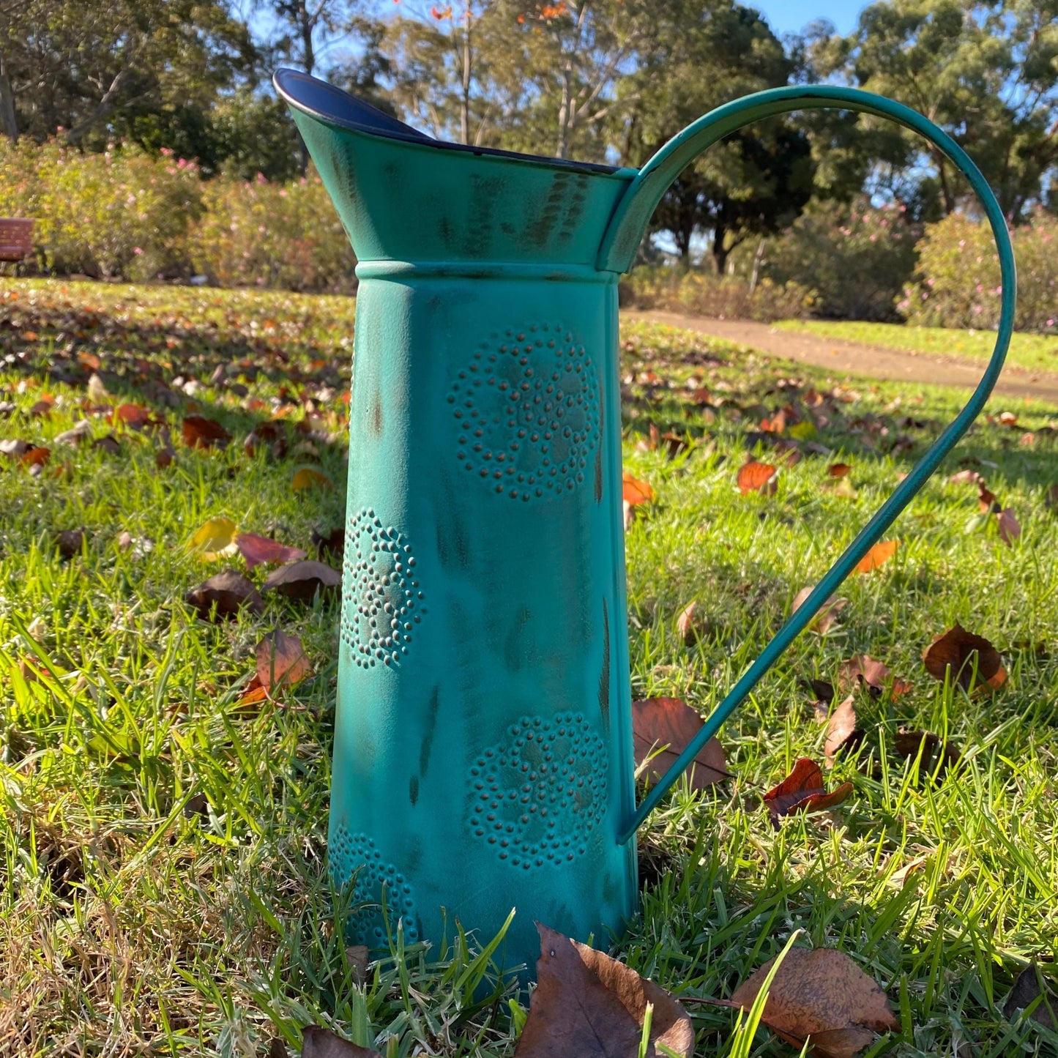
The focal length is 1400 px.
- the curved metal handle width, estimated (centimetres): 16.8
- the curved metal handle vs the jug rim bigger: curved metal handle
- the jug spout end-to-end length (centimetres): 14.1
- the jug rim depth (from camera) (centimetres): 61.1
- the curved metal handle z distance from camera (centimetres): 57.0
